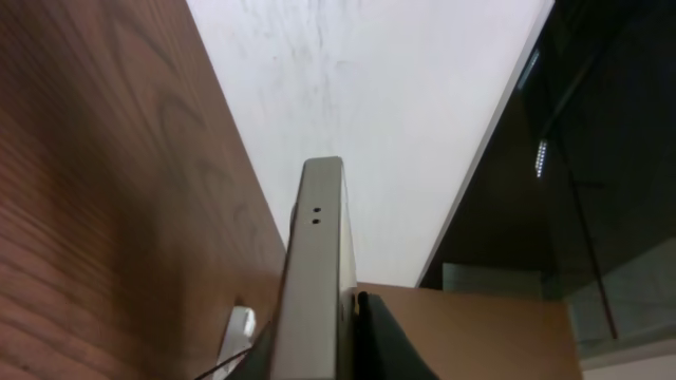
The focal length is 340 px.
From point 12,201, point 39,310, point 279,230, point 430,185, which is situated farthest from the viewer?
point 279,230

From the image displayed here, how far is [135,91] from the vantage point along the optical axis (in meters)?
0.299

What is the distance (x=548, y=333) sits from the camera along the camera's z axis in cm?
86.7

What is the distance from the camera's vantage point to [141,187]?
0.319 meters

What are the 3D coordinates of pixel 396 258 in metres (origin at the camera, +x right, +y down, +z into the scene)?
(0.136, 0.164, 0.836)

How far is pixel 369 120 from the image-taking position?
47.1cm

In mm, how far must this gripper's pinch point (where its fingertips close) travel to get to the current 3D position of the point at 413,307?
919

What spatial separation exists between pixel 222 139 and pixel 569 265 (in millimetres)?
1148

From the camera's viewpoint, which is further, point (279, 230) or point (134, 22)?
point (279, 230)

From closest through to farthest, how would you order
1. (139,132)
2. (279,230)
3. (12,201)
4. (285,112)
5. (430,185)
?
(12,201) → (139,132) → (285,112) → (430,185) → (279,230)

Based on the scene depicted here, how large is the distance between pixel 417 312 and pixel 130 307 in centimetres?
76.7

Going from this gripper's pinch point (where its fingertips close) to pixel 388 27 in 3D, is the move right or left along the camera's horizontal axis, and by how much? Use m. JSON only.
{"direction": "right", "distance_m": 0.050}

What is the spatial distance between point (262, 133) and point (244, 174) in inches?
3.55

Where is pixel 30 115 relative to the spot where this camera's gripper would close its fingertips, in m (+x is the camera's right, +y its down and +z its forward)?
(-0.191, -0.080, 0.115)

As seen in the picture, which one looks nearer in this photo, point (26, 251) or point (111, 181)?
point (26, 251)

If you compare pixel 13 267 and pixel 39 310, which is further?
pixel 39 310

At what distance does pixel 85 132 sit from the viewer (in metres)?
0.251

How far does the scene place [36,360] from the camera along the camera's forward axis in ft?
0.767

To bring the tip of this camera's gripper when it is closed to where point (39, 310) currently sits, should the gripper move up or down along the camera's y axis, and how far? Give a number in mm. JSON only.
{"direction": "down", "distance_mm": 48}

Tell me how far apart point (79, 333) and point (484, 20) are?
453 millimetres

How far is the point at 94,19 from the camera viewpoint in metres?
0.248

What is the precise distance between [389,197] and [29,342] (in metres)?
0.503

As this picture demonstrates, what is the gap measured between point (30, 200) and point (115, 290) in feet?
0.390

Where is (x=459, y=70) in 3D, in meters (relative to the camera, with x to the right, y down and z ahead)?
(0.136, -0.137, 0.390)

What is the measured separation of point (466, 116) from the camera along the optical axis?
446 mm

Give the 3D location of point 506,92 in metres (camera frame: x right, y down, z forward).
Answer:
(0.198, -0.118, 0.408)

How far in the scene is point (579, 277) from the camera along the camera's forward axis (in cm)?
114.5
